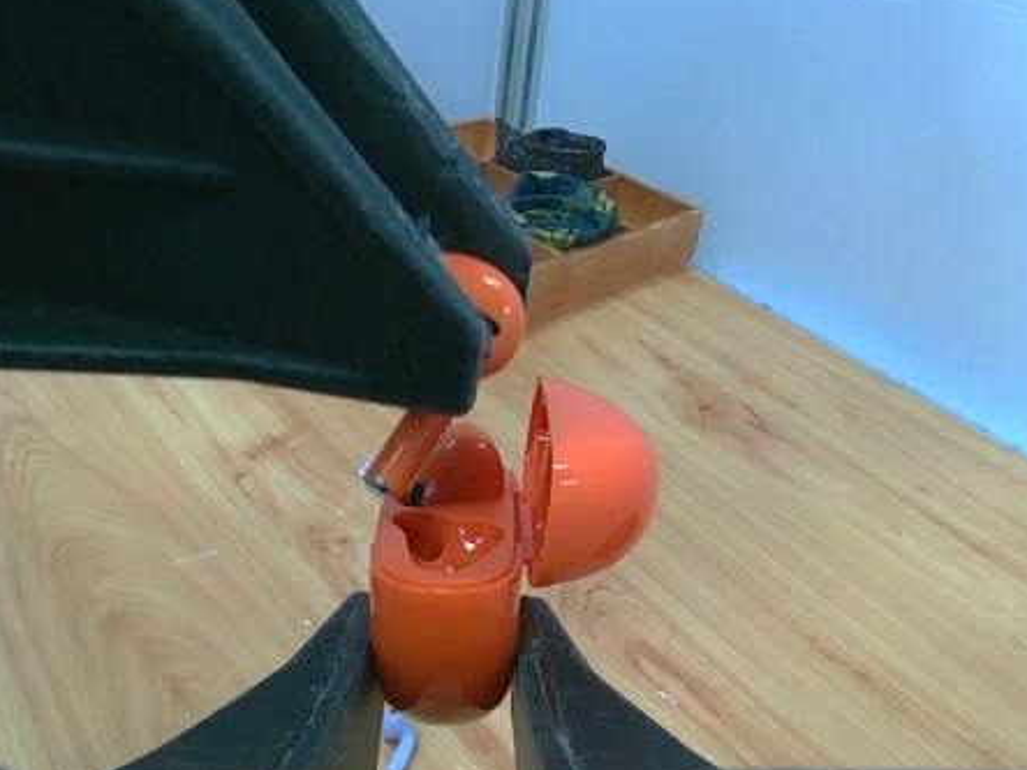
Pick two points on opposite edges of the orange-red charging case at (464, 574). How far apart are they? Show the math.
Real span: about 4.8 cm
Endpoints: (380, 674), (609, 405)
Apparent span = sqrt((609 - 380)^2 + (674 - 405)^2) = 353 px
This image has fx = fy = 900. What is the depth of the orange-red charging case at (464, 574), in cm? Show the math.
Depth = focal length * real span / apparent span = 900 * 4.8 / 353 = 12.2 cm
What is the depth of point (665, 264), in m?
0.742
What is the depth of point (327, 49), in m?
0.104
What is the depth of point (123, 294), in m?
0.102
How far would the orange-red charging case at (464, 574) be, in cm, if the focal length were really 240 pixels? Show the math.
Depth = focal length * real span / apparent span = 240 * 4.8 / 353 = 3.3 cm
